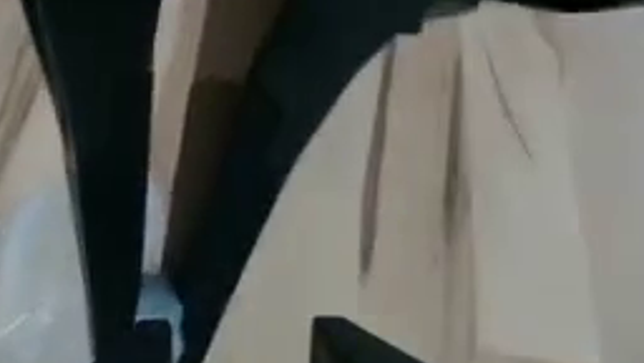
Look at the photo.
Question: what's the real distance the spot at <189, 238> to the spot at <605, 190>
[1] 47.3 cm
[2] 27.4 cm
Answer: 2

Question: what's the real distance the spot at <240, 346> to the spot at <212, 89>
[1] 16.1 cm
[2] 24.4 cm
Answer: 1

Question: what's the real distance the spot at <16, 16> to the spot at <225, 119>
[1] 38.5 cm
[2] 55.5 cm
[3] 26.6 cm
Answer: 3

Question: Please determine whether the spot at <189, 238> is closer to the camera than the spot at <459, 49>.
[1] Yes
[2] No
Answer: 1

